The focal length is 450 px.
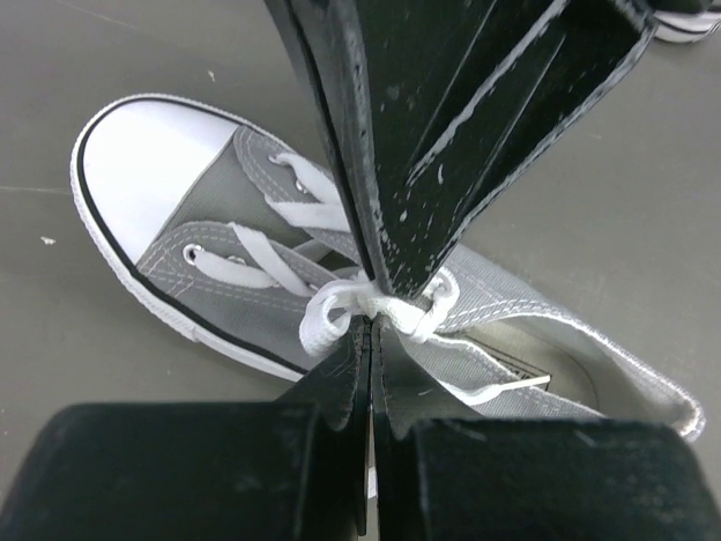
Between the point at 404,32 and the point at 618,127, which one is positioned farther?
the point at 618,127

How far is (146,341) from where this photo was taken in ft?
0.665

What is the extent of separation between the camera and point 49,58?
230mm

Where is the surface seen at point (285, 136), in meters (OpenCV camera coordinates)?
(-0.038, -0.068, 0.232)

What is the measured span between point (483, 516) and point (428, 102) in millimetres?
77

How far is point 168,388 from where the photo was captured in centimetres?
19.9

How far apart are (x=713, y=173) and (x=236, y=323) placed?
271mm

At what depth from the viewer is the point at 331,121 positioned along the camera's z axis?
0.308 feet

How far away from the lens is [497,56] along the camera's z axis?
0.086m

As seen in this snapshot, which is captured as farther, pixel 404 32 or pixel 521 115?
pixel 521 115

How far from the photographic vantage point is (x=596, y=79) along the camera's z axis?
90 millimetres

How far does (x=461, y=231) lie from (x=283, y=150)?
0.316 ft

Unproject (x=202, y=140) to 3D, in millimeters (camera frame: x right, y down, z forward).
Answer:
(-62, -51, 179)

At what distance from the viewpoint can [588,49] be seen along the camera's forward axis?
0.293ft

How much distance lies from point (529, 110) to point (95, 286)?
0.196 metres

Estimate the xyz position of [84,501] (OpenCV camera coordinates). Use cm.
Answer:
(-1.9, 1.6, 3.0)

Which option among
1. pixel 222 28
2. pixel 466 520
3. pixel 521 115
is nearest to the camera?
pixel 466 520

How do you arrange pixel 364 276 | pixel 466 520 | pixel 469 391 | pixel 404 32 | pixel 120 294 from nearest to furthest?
pixel 466 520, pixel 404 32, pixel 364 276, pixel 469 391, pixel 120 294

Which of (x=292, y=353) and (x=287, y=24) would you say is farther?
(x=292, y=353)

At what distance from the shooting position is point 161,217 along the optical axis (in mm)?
174

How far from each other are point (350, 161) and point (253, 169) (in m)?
0.089

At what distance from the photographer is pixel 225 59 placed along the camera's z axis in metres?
0.239

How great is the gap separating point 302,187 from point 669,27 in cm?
24.5
